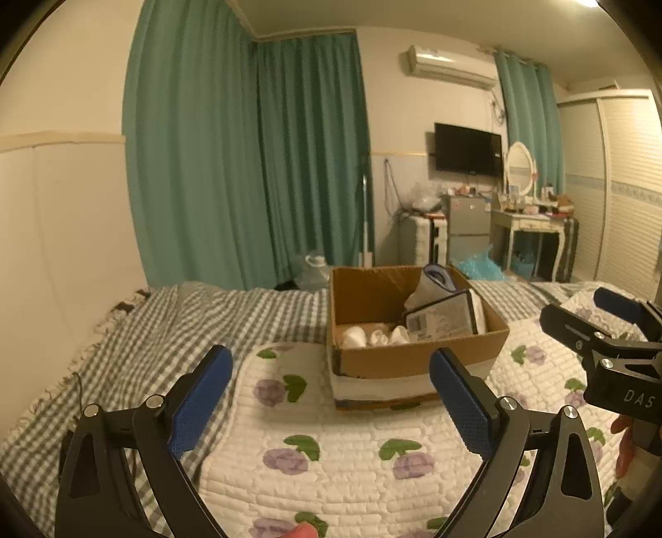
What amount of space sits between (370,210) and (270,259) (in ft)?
3.090

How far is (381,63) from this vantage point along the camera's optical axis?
1.603 m

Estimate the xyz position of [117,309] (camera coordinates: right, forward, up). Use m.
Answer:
(-0.517, 0.464, -0.077)

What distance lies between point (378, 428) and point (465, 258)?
181.5cm

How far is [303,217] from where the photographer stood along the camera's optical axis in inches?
84.62

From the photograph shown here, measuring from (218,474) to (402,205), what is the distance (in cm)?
214.9

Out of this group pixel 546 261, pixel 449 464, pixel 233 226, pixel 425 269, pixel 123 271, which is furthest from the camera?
pixel 546 261

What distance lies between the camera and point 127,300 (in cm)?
51.0

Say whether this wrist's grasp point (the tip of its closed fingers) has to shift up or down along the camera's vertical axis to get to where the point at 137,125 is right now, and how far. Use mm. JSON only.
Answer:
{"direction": "up", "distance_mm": 540}

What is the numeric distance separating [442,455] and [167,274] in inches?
38.49

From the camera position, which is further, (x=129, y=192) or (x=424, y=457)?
(x=129, y=192)

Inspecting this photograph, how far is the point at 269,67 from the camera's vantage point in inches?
64.37

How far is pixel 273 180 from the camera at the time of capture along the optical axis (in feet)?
6.475

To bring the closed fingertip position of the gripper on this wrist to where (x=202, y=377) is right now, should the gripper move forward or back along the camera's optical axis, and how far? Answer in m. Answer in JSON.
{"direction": "back", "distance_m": 0.050}

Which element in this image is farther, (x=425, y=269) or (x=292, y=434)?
(x=425, y=269)

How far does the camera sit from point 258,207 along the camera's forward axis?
184.2 centimetres

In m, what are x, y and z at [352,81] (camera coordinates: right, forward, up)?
(0.203, 1.718, 1.696)

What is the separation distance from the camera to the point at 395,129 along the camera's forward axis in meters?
1.822

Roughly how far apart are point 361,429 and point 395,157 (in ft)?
6.849

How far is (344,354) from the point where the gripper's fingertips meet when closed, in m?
0.110

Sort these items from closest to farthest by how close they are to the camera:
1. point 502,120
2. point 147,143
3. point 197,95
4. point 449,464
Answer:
1. point 449,464
2. point 147,143
3. point 197,95
4. point 502,120

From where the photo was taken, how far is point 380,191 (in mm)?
2018

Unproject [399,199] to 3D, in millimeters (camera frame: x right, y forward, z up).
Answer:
(598, 2023, 662)

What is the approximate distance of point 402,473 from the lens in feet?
0.670

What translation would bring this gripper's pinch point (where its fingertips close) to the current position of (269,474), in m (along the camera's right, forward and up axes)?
(-0.061, 0.071, -0.166)

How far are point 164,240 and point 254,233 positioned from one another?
3.160 ft
